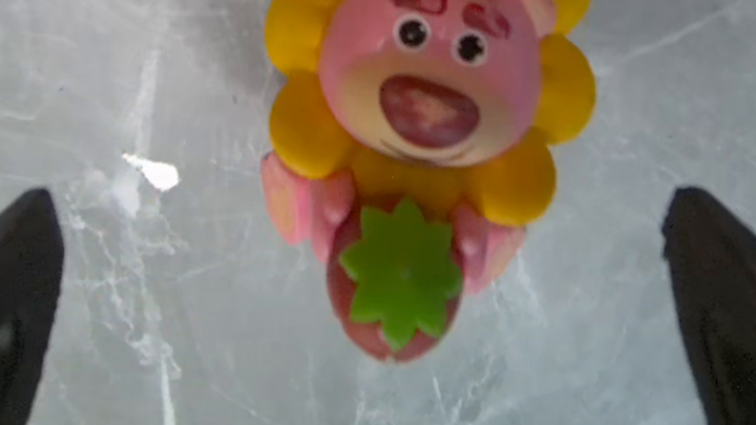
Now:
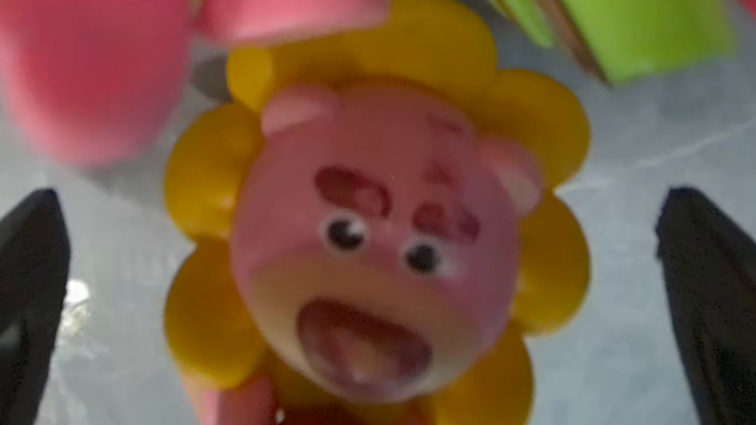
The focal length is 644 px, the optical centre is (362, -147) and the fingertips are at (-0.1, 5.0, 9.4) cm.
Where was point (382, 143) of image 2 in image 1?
out of view
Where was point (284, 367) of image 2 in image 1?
[365, 151]
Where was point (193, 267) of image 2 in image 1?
[287, 93]
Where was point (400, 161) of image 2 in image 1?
out of view
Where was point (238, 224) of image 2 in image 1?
[324, 54]
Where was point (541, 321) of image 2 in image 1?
[559, 131]
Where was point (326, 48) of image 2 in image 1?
out of view
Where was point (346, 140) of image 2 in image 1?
out of view
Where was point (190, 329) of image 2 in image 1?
[291, 132]
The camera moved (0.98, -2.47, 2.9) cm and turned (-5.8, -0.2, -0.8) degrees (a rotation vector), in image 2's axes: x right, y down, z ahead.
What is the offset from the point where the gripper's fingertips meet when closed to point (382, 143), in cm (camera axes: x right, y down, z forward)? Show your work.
Match in image 1: out of view, so can't triangulate
Depth ≈ 7.6 cm
Right of the camera ≈ 0.2 cm
Down from the camera ≈ 3.2 cm
Offset = (right, down, depth) - fingertips = (0.2, 3.2, 7.6) - (-0.1, 5.0, 9.4) = (0.3, -1.8, -1.8) cm
Between the fingers? no
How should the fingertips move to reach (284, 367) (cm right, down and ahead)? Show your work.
Match in image 1: (365, 151)
Lens distortion: small
Corrected for the turn = (365, 151) rotated by (5.8, 0.2, 0.8) degrees = (364, 75)
Disparity in y = 75 - 367 = -292 px
Pixels from centre = 75 - (-147) = 222 px
Depth = (focal length × move down - pixels from centre × move ahead) / disparity = (644 × (-2.47) - 222 × 2.9) / (-292) = (-1590.68 - 643.8) / (-292) = -2234.48 / (-292) = 7.7 cm
Right of the camera ≈ -0.9 cm
Down from the camera ≈ 5.7 cm
Offset = (right, down, depth) - fingertips = (-0.9, 5.7, 7.7) - (-0.1, 5.0, 9.4) = (-0.8, 0.7, -1.7) cm
Between the fingers? yes
